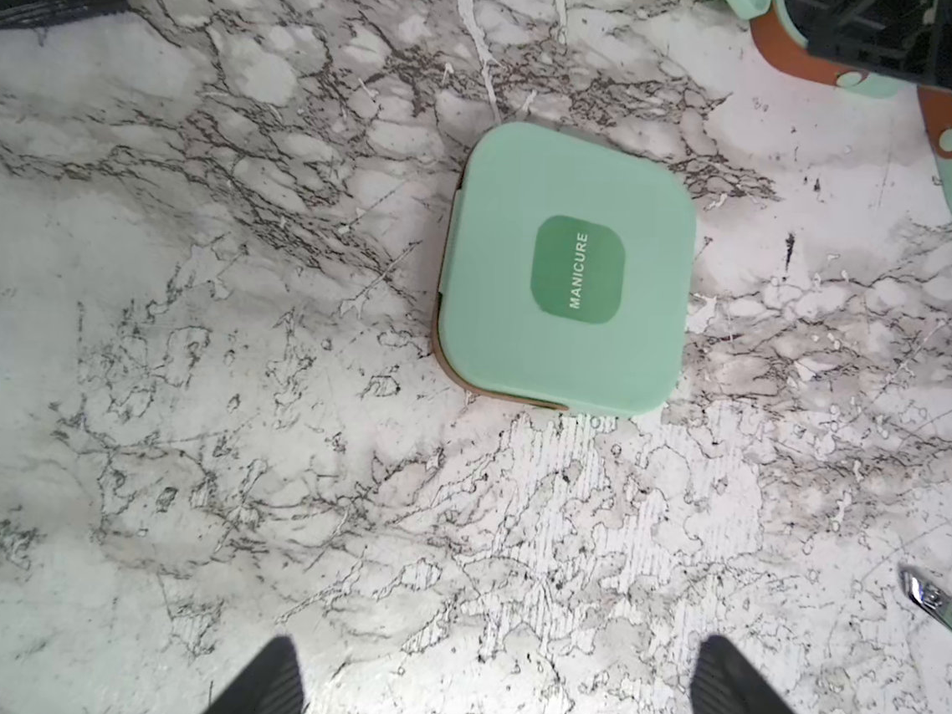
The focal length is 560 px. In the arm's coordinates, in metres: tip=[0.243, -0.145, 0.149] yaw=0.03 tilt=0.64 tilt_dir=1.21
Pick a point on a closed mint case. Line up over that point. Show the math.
Closed mint case: pixel (565, 271)
Where the gripper would land: (390, 520)
Offset right in the image: about 0.065 m
Offset up in the image: about 0.094 m
Image right, in the arm's axes = (cos(yaw), sin(yaw)) = (cos(0.03), sin(0.03)) = (1.000, 0.030)
Image up, in the arm's axes = (-sin(yaw), cos(yaw)) = (-0.030, 1.000)
Move = offset right * image right + offset up * image up = 0.065 * (1.000, 0.030) + 0.094 * (-0.030, 1.000) = (0.062, 0.096) m
Goal = tip + move = (0.243, -0.145) + (0.062, 0.096) = (0.305, -0.049) m
Distance to move = sqrt(0.062^2 + 0.096^2) = 0.114 m
Lined up before moving (within 0.02 m)? 0.114 >= 0.02, so no
